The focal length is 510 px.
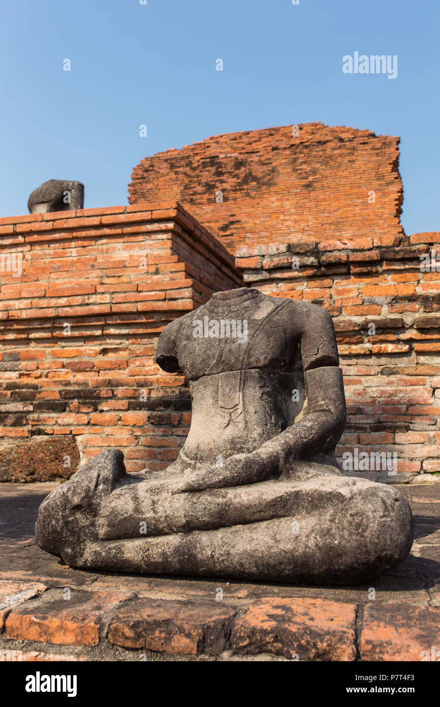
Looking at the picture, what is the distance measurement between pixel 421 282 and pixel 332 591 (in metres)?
3.58

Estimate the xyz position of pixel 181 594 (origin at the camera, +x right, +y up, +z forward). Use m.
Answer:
(-0.14, -0.86, 1.82)

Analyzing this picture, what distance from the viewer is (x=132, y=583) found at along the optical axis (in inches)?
77.4

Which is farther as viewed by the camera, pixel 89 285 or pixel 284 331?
pixel 89 285

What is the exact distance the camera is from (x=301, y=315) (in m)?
2.54

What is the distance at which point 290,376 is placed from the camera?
2.56m

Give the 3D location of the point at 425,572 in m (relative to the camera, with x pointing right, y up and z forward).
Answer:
(0.81, -0.87, 2.03)

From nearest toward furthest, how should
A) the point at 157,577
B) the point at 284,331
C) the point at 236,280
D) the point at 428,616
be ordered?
the point at 428,616, the point at 157,577, the point at 284,331, the point at 236,280

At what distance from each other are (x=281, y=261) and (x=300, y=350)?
2.58 meters

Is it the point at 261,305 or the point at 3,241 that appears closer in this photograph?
the point at 261,305

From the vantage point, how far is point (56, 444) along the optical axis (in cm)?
479

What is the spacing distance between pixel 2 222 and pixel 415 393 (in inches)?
171

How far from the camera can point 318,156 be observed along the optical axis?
37.7ft

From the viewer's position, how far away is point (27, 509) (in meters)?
3.54

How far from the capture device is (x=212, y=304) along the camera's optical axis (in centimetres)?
272

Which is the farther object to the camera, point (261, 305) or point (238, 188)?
point (238, 188)

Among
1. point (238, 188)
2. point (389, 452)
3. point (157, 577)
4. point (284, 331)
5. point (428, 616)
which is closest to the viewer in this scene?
point (428, 616)

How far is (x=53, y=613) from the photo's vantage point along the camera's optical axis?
164 cm

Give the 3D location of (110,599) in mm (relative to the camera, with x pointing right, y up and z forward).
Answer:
(-376, -843, 1760)

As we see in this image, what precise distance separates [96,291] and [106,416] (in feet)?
3.89

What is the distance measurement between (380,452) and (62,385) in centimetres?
302

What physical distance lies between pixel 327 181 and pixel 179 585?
10.8 metres

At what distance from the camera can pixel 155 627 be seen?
59.7 inches
